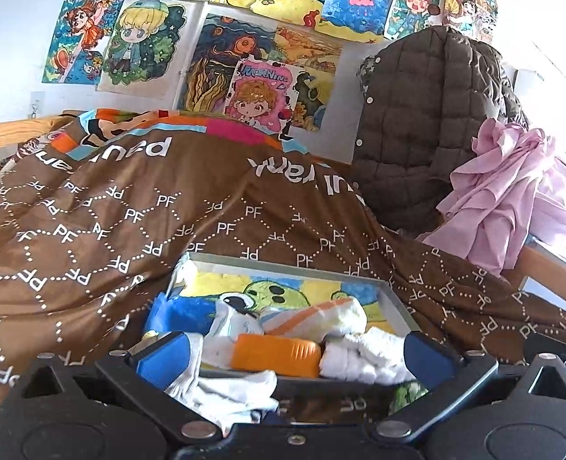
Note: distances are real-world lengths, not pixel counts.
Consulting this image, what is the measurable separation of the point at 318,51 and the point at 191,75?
0.473 m

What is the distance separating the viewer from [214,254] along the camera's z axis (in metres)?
0.537

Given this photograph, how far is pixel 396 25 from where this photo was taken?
1141 millimetres

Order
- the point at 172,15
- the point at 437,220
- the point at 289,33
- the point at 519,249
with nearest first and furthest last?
the point at 519,249 → the point at 437,220 → the point at 172,15 → the point at 289,33

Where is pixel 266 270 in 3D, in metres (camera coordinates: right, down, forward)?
(-0.029, 0.069, 0.561)

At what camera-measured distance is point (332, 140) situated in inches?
49.57

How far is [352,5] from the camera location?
1077 mm

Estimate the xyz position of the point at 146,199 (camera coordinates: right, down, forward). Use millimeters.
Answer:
(-253, -59, 580)

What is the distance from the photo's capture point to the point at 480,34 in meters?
1.210

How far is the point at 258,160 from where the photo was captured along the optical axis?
773 mm

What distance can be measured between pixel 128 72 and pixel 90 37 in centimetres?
22.8

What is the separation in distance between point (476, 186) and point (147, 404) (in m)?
0.788

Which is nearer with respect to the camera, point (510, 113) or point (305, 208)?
point (305, 208)

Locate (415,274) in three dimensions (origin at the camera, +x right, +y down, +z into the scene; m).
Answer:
(0.260, 0.085, 0.614)

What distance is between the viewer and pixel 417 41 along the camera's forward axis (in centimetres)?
84.1

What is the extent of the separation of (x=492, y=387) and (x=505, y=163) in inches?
29.33

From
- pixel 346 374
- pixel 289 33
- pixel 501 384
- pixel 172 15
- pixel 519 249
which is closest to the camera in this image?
pixel 501 384

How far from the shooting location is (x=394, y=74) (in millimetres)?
891

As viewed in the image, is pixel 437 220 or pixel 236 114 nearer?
pixel 437 220

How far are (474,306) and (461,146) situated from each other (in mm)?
443

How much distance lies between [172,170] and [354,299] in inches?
18.20

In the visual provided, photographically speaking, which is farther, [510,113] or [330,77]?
[330,77]

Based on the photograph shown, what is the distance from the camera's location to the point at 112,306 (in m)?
0.368
